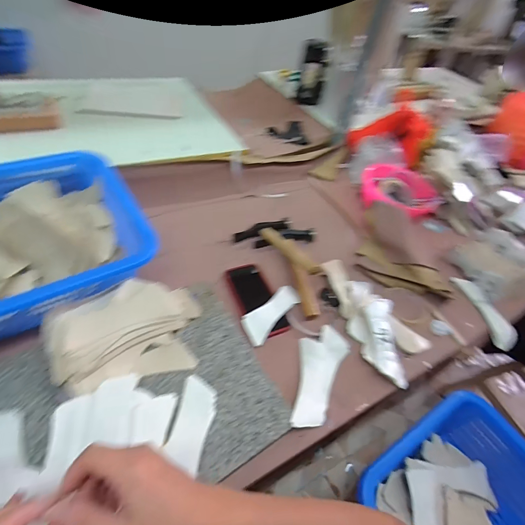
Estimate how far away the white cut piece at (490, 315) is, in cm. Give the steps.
Edge pixels: (452, 277), (512, 348)
Physical size across the view: about 20.5 cm
Apparent size = sqrt((512 - 452)^2 + (348 - 277)^2) = 93 px
Focal length: about 310 px
Distance from the camera = focal length * physical size / apparent size = 310 * 20.5 / 93 = 68.3 cm
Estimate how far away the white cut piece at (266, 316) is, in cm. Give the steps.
Edge pixels: (246, 335), (298, 296)
Physical size across the view: about 12.2 cm
Apparent size = sqrt((298 - 246)^2 + (335 - 296)^2) = 65 px
Distance from the camera = focal length * physical size / apparent size = 310 * 12.2 / 65 = 58.2 cm
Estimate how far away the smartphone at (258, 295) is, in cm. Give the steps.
Edge pixels: (236, 267), (274, 335)
Physical size across the view: about 15.2 cm
Apparent size = sqrt((274 - 236)^2 + (335 - 267)^2) = 78 px
Distance from the camera = focal length * physical size / apparent size = 310 * 15.2 / 78 = 60.4 cm
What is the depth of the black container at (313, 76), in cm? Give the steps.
Edge pixels: (319, 39), (306, 105)
Physical size across the view: about 22.7 cm
Apparent size = sqrt((319 - 306)^2 + (105 - 39)^2) = 67 px
Distance from the camera = focal length * physical size / apparent size = 310 * 22.7 / 67 = 105.0 cm
